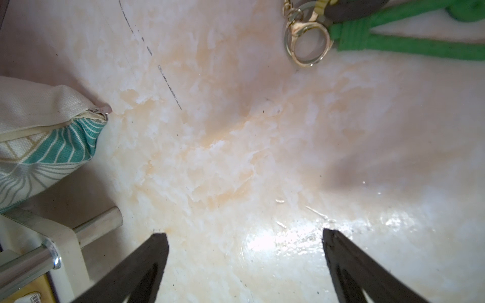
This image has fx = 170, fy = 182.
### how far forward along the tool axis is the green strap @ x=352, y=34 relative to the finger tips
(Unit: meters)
0.046 meters.

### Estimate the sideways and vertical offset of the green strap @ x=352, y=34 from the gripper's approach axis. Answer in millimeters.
Right: 58 millimeters, up: 99 millimeters.

